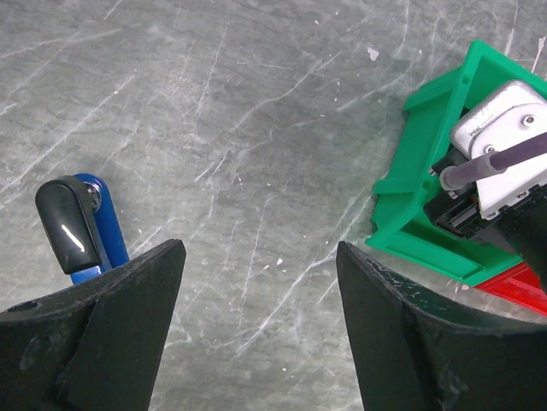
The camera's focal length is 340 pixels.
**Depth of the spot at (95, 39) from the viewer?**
Roughly 277 mm from the viewpoint.

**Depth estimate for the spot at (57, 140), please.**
Roughly 272 mm.

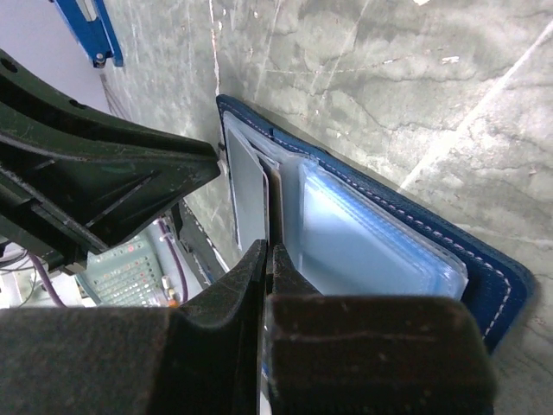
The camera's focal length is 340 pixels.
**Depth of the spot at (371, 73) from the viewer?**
Roughly 93 mm from the viewpoint.

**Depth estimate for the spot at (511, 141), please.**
Roughly 68 mm.

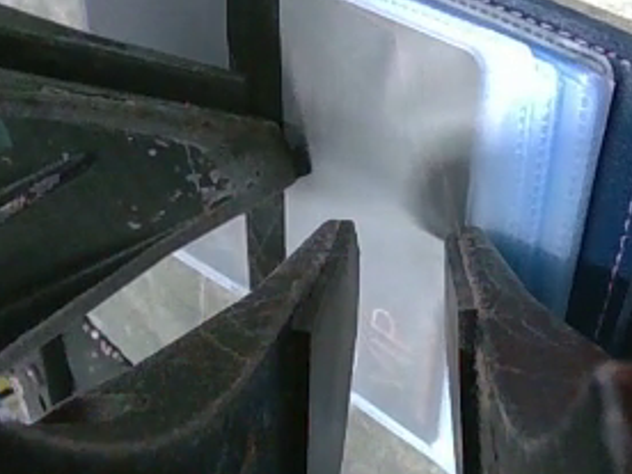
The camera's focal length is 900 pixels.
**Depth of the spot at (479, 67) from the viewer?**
Roughly 134 mm from the viewpoint.

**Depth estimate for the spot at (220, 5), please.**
Roughly 178 mm.

